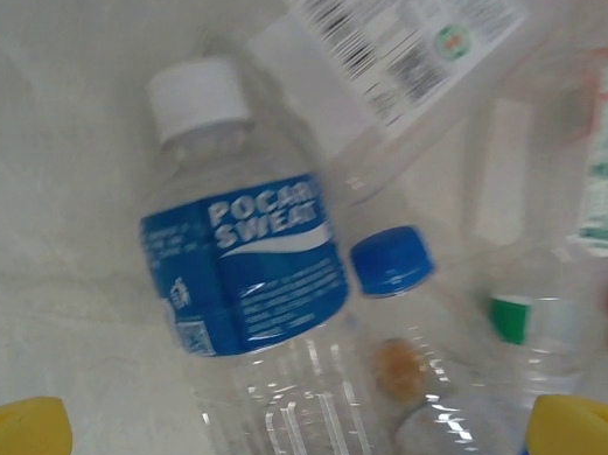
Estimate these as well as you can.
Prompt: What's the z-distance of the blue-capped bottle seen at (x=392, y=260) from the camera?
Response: 171 millimeters

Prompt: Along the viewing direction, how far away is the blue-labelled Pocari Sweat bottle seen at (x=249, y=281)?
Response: 130 millimeters

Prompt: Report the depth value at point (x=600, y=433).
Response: 72 millimeters

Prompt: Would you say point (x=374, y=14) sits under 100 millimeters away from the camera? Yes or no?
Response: no

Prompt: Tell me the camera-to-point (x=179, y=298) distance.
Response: 136 millimeters

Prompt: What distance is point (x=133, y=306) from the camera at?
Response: 176 millimeters

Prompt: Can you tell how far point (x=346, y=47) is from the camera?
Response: 154 millimeters

